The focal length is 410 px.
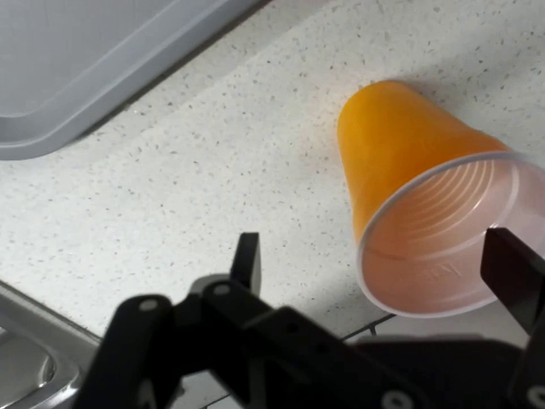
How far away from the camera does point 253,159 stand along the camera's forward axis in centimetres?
27.4

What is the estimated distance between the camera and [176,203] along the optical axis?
0.290 m

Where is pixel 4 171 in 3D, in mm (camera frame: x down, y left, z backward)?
(-20, 165, -264)

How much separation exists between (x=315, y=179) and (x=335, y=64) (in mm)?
81

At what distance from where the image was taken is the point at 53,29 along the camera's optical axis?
0.216m

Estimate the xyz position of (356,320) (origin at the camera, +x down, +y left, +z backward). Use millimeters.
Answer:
(108, -79, -387)

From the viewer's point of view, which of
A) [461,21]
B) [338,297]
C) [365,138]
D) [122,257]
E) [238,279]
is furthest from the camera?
[338,297]

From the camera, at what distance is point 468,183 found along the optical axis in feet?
0.699

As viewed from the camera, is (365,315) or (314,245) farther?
(365,315)

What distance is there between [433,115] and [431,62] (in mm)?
73

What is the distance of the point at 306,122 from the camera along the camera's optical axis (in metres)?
0.261

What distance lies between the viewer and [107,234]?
301 millimetres

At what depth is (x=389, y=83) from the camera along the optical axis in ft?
0.801

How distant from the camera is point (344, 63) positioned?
0.240 meters

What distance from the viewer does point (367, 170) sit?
0.183m

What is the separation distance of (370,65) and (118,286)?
24.7 cm

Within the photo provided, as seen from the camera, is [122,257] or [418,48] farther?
[122,257]

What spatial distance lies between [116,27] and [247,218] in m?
0.147

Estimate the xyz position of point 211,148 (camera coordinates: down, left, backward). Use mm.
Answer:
(-36, 39, -266)

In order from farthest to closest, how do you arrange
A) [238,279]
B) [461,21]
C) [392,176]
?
[461,21]
[392,176]
[238,279]

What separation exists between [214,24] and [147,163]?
0.102m

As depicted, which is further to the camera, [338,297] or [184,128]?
[338,297]

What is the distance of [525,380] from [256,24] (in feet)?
0.677
